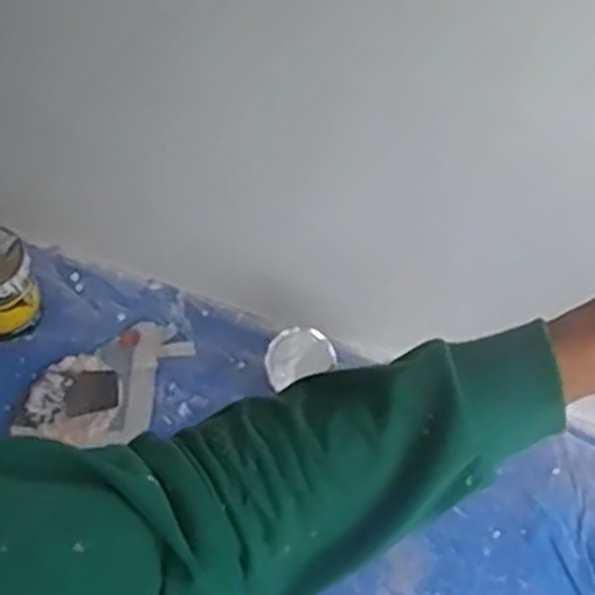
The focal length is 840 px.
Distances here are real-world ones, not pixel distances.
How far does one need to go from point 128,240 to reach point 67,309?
220 mm

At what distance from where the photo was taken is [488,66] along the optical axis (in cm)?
158.5

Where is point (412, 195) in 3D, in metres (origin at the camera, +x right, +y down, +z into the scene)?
(0.236, -0.209, 1.731)

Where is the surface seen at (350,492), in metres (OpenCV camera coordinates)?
(0.026, 0.098, 0.423)

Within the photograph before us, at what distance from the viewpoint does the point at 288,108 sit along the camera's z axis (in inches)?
71.74

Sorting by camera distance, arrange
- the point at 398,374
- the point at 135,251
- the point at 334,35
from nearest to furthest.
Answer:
the point at 398,374
the point at 334,35
the point at 135,251

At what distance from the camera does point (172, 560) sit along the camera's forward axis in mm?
392

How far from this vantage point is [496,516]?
5.151 ft

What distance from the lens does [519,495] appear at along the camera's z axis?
1.594 metres

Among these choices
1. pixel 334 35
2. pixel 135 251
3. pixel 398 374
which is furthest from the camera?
pixel 135 251

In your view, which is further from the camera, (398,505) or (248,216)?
(248,216)

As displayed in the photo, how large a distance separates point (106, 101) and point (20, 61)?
194mm

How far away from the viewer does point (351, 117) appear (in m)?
1.752

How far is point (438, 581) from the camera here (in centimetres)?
151.4

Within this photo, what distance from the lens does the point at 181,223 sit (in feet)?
6.214

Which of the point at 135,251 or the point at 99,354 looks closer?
the point at 99,354

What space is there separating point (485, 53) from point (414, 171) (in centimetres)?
27.0

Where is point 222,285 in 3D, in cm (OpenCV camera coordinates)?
(-16.9, -2.6, 189.2)

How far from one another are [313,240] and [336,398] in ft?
4.637

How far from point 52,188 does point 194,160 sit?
1.072 ft

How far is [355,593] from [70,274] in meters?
0.908

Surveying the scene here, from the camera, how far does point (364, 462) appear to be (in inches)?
16.26

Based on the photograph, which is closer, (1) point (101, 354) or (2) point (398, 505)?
(2) point (398, 505)
